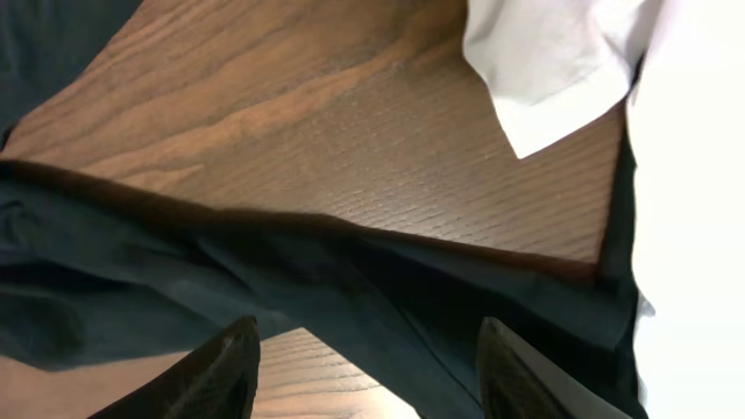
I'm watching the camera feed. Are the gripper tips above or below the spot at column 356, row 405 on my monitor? Above.
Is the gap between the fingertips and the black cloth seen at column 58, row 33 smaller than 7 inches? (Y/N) N.
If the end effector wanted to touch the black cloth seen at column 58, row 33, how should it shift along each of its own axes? 7.6 inches to the left, 2.9 inches up, 7.2 inches forward.
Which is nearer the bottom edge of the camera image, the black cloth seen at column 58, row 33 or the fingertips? The fingertips.
